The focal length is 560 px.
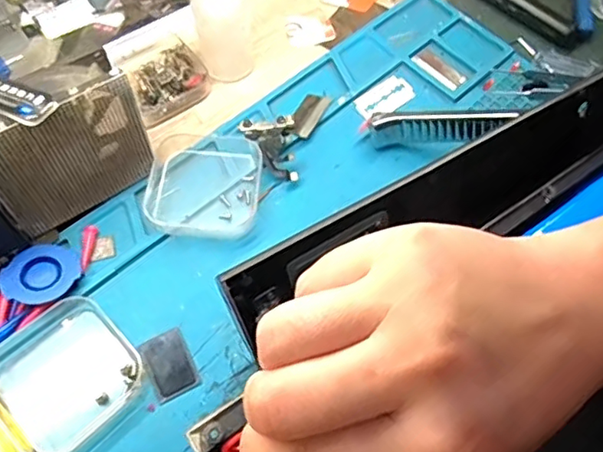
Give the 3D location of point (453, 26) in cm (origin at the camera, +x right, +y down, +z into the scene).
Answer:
(11.2, -14.7, 39.9)

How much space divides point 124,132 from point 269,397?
0.194 metres

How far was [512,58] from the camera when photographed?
1.272ft

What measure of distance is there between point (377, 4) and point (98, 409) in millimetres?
333

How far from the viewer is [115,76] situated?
271 millimetres

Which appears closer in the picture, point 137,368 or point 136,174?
point 137,368

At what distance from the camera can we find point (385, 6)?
41.8 cm

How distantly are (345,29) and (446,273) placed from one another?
29.1cm

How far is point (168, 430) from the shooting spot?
0.908 ft

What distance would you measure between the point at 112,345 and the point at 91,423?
0.037 m

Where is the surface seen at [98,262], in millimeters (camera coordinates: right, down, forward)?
(-111, 19, 314)

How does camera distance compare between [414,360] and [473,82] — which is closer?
[414,360]

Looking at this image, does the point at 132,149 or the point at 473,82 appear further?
the point at 473,82

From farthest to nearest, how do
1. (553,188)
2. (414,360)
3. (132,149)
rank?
(132,149), (553,188), (414,360)

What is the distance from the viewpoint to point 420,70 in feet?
1.249

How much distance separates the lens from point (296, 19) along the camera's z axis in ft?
1.356

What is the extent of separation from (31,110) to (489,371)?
21.8 cm

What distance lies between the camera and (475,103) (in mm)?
373

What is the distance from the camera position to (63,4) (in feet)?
1.349

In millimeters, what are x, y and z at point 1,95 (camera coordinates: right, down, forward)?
(-135, -59, 255)

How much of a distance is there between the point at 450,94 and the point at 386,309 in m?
0.253

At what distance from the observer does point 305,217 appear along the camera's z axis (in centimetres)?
33.1

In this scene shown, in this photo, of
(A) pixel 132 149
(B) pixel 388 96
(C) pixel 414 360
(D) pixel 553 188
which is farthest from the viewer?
(B) pixel 388 96
